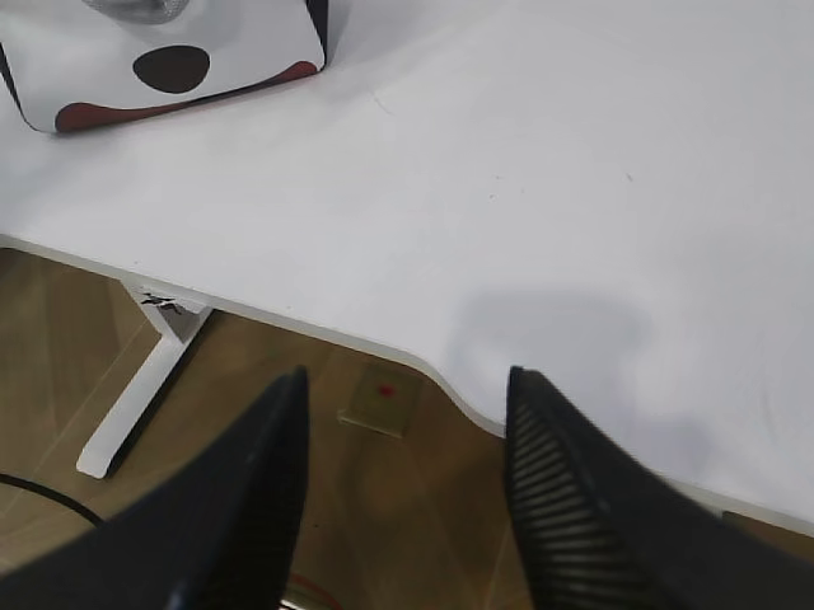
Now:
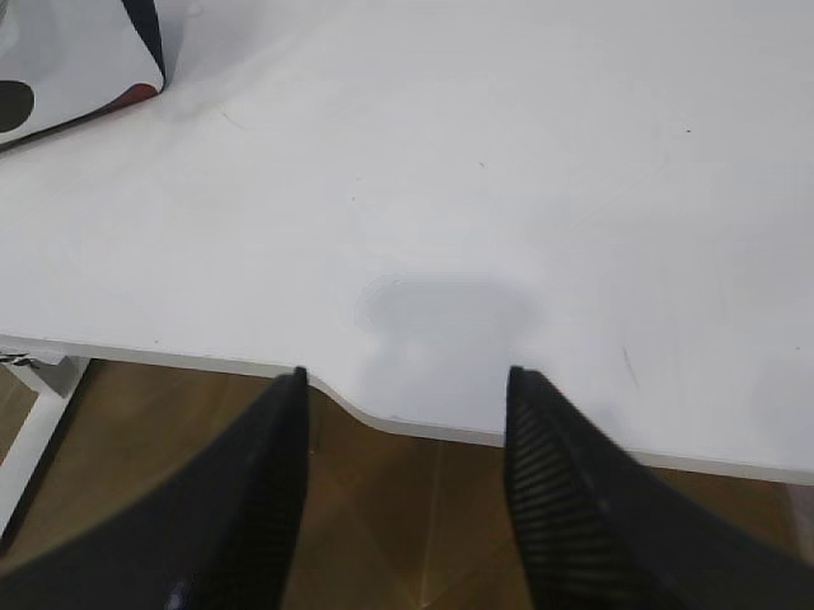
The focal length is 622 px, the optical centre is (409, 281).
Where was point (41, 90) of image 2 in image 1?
[216, 58]
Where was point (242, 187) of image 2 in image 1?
[383, 171]
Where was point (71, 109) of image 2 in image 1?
[239, 79]
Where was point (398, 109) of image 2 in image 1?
[548, 112]
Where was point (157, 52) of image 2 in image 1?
[322, 32]
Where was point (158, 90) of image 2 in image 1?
[318, 69]
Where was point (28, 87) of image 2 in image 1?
[206, 53]
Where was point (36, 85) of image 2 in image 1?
[212, 53]
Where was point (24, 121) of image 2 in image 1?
[197, 85]
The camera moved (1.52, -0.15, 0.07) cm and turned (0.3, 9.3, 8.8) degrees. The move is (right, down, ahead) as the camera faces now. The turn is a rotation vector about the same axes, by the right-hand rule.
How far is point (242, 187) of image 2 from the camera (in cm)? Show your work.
Match in image 1: (383, 171)
Lens distortion: small
Corrected for the turn = (383, 171) rotated by (-0.3, -9.3, -8.8) degrees = (264, 185)
Parallax in x = 264 - 242 = 22 px
Pixels from centre = 264 - 409 = -145 px
Depth = (focal length · move right - pixels from centre · move ahead) / parallax = (622 · 1.52 - (-145) · 0.07) / 22 = (945.44 - (-10.15)) / 22 = 955.59 / 22 = 43.4 cm
